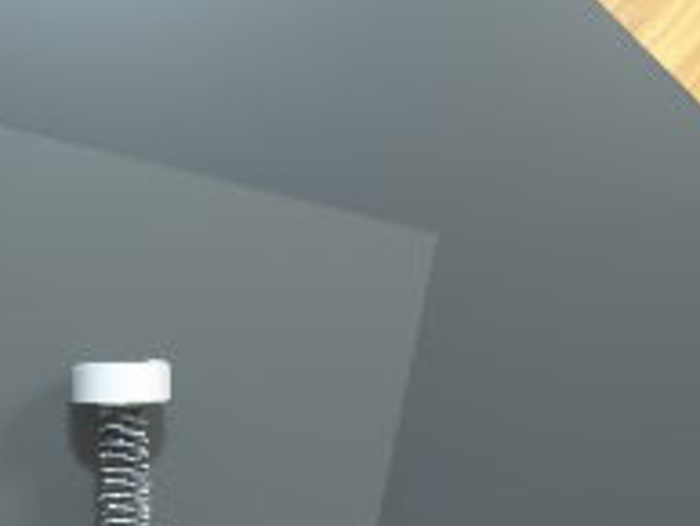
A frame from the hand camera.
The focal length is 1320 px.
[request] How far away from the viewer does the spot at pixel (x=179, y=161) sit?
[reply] 350 mm
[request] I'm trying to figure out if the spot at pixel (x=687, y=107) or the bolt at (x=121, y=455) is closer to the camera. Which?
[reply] the bolt at (x=121, y=455)
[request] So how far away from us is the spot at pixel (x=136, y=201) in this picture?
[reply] 318 mm
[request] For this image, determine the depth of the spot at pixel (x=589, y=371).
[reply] 372 mm
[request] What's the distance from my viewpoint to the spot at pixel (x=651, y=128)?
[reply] 382 mm
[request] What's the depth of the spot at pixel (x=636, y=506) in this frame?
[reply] 372 mm
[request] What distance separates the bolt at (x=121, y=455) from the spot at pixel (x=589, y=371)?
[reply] 139 mm
